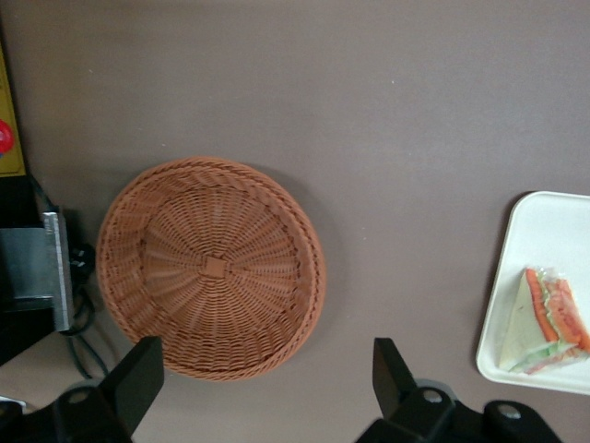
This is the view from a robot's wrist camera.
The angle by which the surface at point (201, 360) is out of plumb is 35°.
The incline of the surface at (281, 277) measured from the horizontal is 8°.
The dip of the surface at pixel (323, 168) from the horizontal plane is 0°.
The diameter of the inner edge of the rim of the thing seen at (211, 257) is 272 millimeters.
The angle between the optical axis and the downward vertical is 13°.
